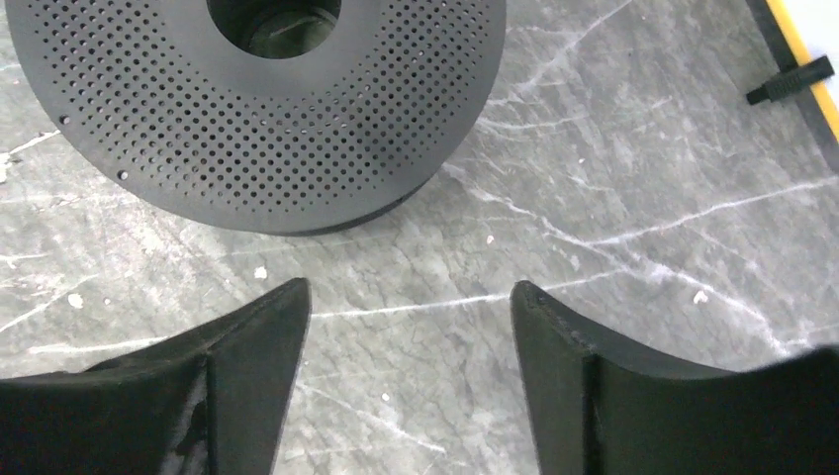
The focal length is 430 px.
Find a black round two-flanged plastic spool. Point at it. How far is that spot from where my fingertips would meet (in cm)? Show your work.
Where the fingertips would meet: pixel (410, 289), depth: about 14.9 cm
Black round two-flanged plastic spool: pixel (272, 113), depth: about 17.5 cm
Ahead = object depth - fingertip depth = 17.5 - 14.9 = 2.6 cm
Right of the fingertips: about -5.7 cm
Down from the fingertips: about -6.9 cm
Straight-line distance = sqrt(ahead^2 + right^2 + down^2) = sqrt(2.6^2 + (-5.7)^2 + (-6.9)^2) = 9.3 cm
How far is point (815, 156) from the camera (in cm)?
28.4
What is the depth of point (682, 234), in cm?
27.0
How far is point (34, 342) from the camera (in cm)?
22.1
